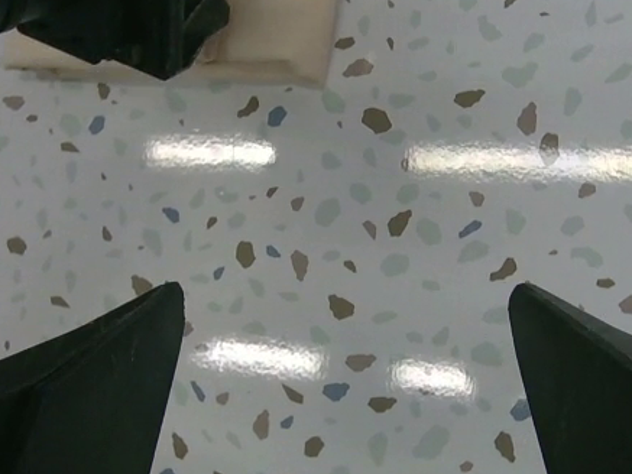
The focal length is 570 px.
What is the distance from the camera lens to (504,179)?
0.35m

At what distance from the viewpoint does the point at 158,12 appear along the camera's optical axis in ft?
0.85

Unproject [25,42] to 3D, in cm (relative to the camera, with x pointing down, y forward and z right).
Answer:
(-14.3, 42.5, -21.2)

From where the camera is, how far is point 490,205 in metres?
0.36

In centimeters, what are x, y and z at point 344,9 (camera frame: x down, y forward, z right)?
(-15.6, 38.6, 2.0)

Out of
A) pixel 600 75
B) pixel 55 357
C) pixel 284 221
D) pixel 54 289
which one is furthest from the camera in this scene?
pixel 54 289

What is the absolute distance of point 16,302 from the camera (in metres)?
0.46

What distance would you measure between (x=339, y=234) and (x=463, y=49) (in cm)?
14.6

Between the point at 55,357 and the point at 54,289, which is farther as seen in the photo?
the point at 54,289

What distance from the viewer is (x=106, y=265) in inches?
17.25

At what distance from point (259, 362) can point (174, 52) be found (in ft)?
0.72

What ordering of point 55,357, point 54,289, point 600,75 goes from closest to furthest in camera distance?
1. point 55,357
2. point 600,75
3. point 54,289

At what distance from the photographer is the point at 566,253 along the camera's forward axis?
343 mm

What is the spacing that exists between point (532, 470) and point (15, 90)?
47.3 cm

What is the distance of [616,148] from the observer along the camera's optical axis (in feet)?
1.10

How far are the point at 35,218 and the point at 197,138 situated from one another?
0.496 ft

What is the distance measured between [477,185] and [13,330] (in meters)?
0.37

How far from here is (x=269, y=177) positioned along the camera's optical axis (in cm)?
40.0

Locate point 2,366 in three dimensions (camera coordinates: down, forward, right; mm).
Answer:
(21, 95, -51)

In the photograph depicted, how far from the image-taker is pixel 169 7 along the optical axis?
25.7 cm

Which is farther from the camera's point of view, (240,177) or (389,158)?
(240,177)

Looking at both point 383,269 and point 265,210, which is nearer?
point 383,269

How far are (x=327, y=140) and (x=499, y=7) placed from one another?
0.14 metres
